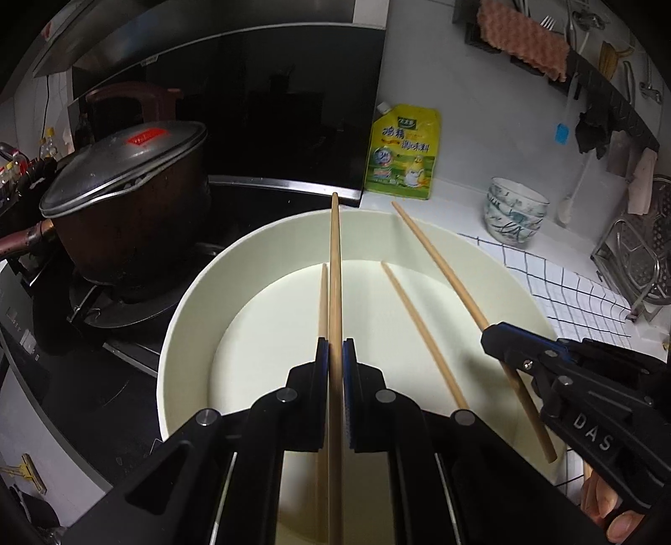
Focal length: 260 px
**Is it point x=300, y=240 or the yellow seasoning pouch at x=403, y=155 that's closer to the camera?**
point x=300, y=240

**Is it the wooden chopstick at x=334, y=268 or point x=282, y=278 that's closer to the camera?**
wooden chopstick at x=334, y=268

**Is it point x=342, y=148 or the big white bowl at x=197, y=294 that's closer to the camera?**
big white bowl at x=197, y=294

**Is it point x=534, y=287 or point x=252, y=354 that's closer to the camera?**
point x=252, y=354

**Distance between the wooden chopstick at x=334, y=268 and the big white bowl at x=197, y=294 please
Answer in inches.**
3.8

